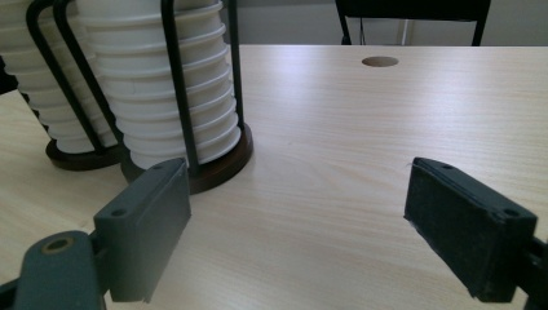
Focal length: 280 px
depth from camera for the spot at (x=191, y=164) Approximately 7.6 inches
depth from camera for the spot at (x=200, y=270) Approximately 5.9 inches
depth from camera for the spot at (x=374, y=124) Approximately 10.0 inches
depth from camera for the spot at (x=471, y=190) Approximately 2.8 inches
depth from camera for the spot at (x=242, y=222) Approximately 6.8 inches
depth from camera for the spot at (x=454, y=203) Approximately 2.9 inches
